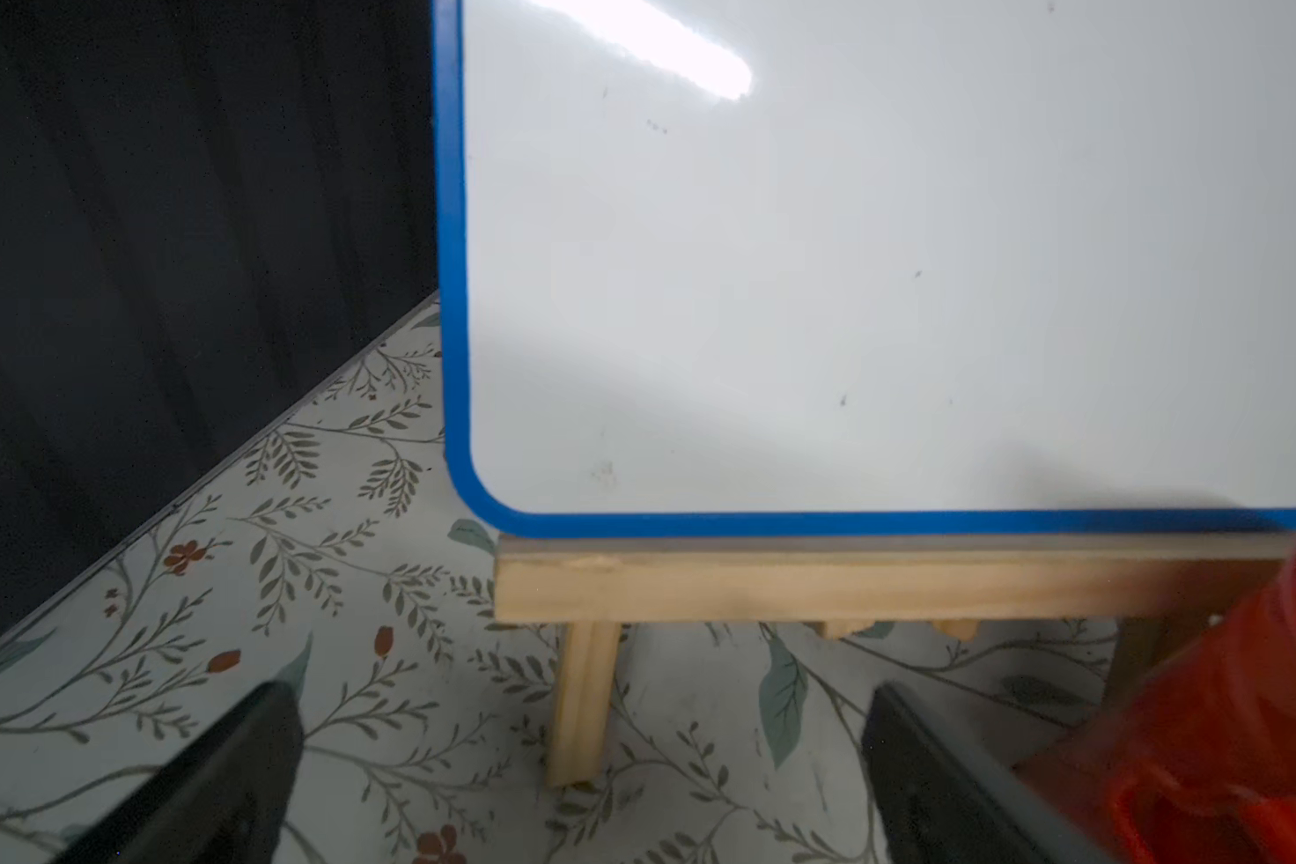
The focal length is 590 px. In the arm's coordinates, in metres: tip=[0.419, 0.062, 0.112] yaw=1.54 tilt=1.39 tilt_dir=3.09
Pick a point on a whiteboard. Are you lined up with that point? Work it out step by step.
Whiteboard: pixel (924, 213)
Spot straight below the gripper: below the image
Offset right in the image ~ 0.069 m
Offset up in the image ~ 0.074 m
Image right, in the arm's axes = (cos(yaw), sin(yaw)) = (cos(1.54), sin(1.54)) = (0.031, 1.000)
Image up, in the arm's axes = (-sin(yaw), cos(yaw)) = (-1.000, 0.031)
Move = offset right * image right + offset up * image up = 0.069 * (0.031, 1.000) + 0.074 * (-1.000, 0.031) = (-0.072, 0.071) m
Target = tip + move = (0.419, 0.062) + (-0.072, 0.071) = (0.347, 0.133) m
Length of the move = sqrt((-0.072)**2 + 0.071**2) = 0.101 m
Lined up (within 0.02 m)? 0.101 >= 0.02, so no
